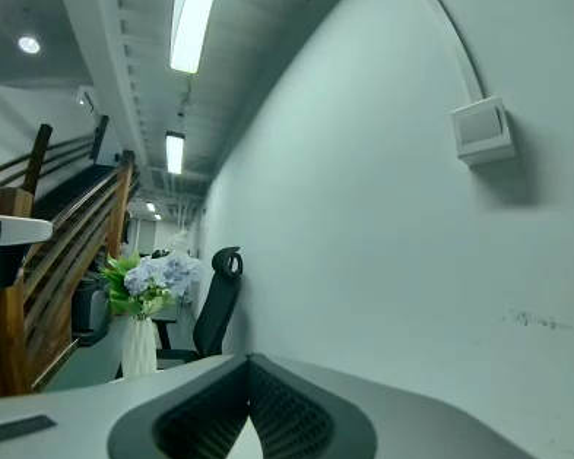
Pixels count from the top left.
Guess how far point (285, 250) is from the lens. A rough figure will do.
approx. 850 mm

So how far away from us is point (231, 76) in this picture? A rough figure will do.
approx. 1632 mm

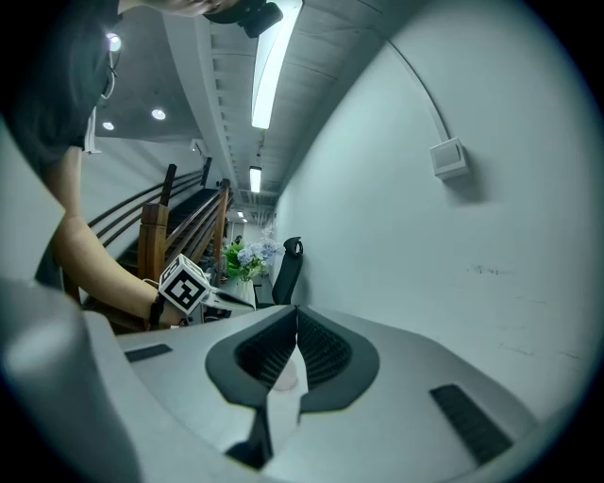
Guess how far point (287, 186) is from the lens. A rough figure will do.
approx. 2521 mm

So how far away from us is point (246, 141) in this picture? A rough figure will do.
approx. 1851 mm

